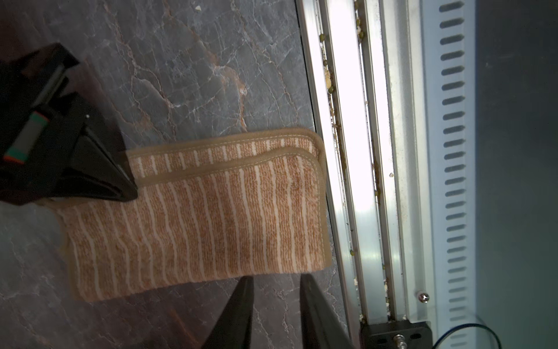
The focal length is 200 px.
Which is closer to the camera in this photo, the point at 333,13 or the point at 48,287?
the point at 333,13

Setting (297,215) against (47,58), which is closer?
(47,58)

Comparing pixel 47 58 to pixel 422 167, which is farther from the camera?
pixel 422 167

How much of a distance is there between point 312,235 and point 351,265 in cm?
5.2

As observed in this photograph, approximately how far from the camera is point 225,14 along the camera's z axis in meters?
0.16

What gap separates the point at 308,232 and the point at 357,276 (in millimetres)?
69

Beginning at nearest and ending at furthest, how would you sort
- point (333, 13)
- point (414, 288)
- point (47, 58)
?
1. point (47, 58)
2. point (333, 13)
3. point (414, 288)

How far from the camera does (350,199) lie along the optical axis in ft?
0.61

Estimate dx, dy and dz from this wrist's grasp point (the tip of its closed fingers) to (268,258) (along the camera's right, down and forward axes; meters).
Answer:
(-0.009, 0.031, 0.103)

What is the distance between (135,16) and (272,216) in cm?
19.7

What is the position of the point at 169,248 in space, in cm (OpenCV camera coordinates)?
(-10.8, 7.1, 19.6)

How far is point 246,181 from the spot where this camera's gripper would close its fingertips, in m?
0.10

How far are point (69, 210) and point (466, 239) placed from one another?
390 millimetres

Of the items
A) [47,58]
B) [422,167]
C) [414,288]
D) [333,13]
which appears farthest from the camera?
[414,288]

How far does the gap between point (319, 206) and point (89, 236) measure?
0.765 ft

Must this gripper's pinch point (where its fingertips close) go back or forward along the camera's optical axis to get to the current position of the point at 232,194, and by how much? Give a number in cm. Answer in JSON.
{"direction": "forward", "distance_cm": 8.9}

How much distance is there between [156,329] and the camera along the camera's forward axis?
223 mm

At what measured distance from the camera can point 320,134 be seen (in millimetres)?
174

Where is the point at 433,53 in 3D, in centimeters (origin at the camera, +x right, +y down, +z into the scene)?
(12.5, -9.0, 15.6)

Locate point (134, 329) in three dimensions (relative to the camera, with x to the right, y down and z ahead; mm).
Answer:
(-164, 168, 224)

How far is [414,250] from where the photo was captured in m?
0.19

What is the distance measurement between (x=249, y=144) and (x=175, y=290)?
0.17 m

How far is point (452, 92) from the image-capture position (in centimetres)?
16.2

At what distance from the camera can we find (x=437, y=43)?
155mm

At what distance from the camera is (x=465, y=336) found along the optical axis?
0.21 metres

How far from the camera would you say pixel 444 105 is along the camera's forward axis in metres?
0.16

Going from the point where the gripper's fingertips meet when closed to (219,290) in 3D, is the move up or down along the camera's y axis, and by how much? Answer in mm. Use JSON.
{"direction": "down", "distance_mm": 68}
